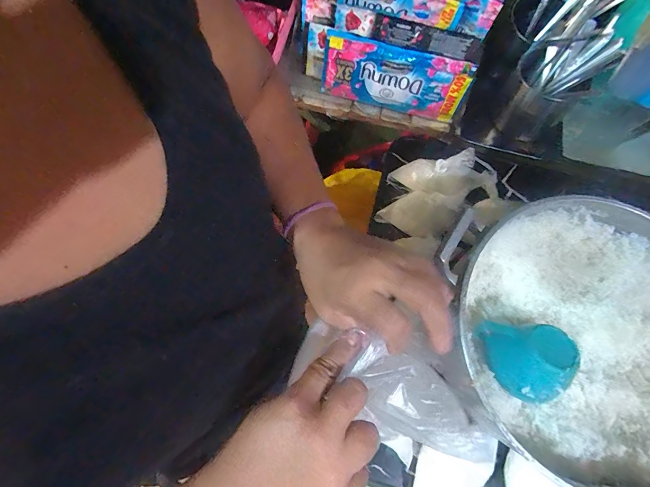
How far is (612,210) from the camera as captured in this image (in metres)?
0.391

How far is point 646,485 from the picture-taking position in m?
0.319

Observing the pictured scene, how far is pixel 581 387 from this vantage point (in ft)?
1.239

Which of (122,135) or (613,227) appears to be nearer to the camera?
(122,135)

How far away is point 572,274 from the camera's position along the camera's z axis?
1.389 ft

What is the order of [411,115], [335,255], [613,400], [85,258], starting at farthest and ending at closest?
1. [411,115]
2. [613,400]
3. [335,255]
4. [85,258]

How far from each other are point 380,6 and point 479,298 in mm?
456

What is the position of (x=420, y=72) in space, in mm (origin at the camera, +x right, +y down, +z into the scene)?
(148, -265, 509)

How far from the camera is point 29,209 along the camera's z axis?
136mm

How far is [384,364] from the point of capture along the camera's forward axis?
27.0cm

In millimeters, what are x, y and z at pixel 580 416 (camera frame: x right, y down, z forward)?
(284, 193, 366)

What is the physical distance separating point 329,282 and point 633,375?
395 mm

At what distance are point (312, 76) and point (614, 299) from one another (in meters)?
0.557

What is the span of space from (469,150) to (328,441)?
0.463m

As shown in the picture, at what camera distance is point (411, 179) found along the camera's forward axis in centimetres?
57.9

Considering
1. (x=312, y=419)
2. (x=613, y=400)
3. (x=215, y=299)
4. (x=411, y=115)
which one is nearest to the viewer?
(x=312, y=419)

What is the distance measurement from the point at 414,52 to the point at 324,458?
1.791 ft

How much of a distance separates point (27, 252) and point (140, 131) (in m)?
0.072

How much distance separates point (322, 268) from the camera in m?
0.250

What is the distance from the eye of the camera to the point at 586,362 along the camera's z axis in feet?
1.301

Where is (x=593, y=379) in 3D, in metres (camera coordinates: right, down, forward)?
(0.308, 0.156, 0.377)

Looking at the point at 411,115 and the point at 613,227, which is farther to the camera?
the point at 411,115

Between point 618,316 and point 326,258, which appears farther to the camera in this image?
point 618,316
